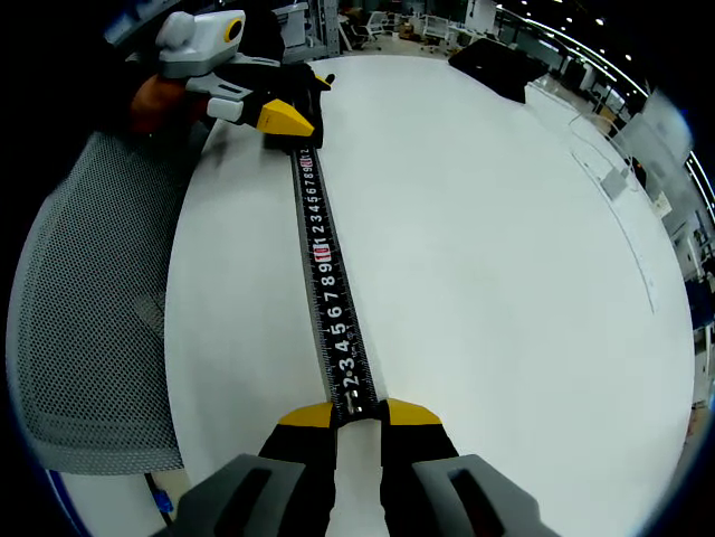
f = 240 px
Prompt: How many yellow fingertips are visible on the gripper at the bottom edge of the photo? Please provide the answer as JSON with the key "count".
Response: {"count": 2}

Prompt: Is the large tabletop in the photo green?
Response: No, the large tabletop is white.

Prompt: What's the range from the camera to the point at 429,156? No need to be exact.
Response: 20 centimetres

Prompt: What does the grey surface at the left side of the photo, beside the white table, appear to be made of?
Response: It appears to be made of a woven mesh fabric.

Prompt: Give the depth of the point at 249,291 relative to the camera. No need to be exact.
Response: 15 centimetres

Prompt: depth from camera for the spot at 322,270
No need to be exact.
Response: 14 centimetres

Prompt: camera to the point at 355,311 distance pls
No need to be exact.
Response: 14 centimetres

